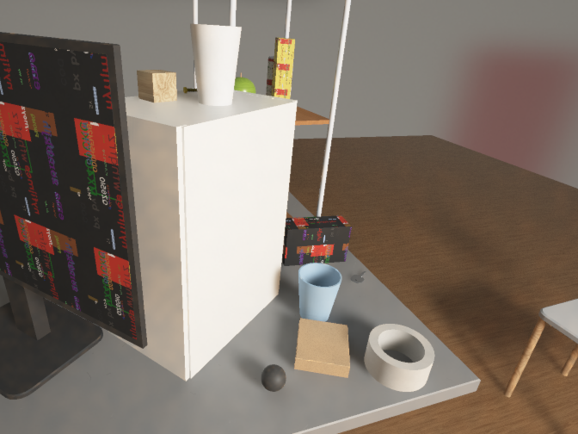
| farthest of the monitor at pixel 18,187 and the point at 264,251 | the point at 264,251 |
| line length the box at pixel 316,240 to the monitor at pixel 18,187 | 62.0 cm |
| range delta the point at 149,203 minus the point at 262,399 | -9.2 cm |
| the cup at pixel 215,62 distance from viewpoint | 53.7 cm |
